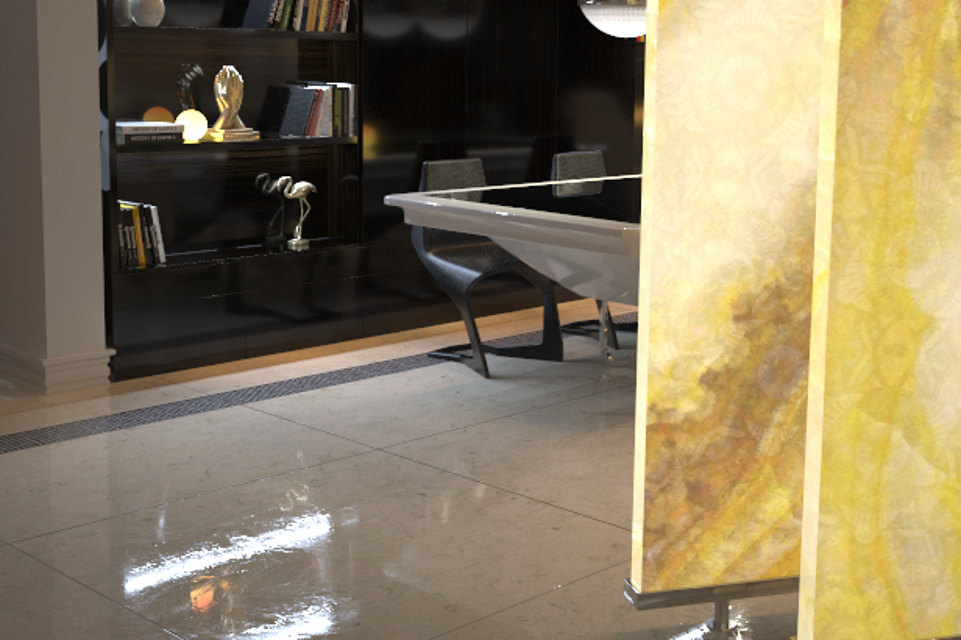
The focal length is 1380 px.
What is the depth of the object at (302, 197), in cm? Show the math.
Edges: (303, 180), (291, 250)
Real size ≈ 32.0 cm
Size in pixels = √((303 - 291)² + (250 - 180)²) = 71 px
Distance = focal length · real size / size in pixels = 1380 · 32.0 / 71 = 622.0 cm
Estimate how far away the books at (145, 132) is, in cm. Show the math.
Edges: (116, 134), (183, 134)
Real size ≈ 27.0 cm
Size in pixels = 183 - 116 = 67 px
Distance = focal length · real size / size in pixels = 1380 · 27.0 / 67 = 556.1 cm
